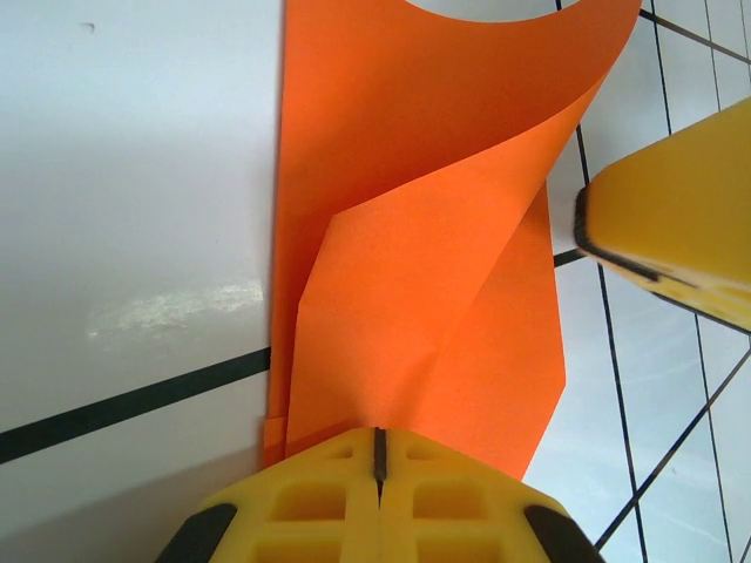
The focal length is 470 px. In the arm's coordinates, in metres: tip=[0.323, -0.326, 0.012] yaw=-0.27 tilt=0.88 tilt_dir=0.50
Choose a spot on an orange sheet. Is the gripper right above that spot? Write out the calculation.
Orange sheet: at (428, 123)
Spot straight below the gripper: (362, 448)
Error right in the image ≈ 0.018 m
Error up in the image ≈ 0.076 m
Image right, in the arm's axes = (cos(yaw), sin(yaw)) = (cos(-0.27), sin(-0.27)) = (0.964, -0.267)
Image up, in the arm's axes = (-sin(yaw), cos(yaw)) = (0.267, 0.964)
Move = error right × image right + error up × image up = 0.018 × (0.964, -0.267) + 0.076 × (0.267, 0.964) = (0.038, 0.068) m
Goal = tip + move = (0.323, -0.326) + (0.038, 0.068) = (0.361, -0.258) m
Distance to move = √(0.038² + 0.068²) = 0.078 m
Lined up (within 0.02 m)? 0.078 ≥ 0.02, so no
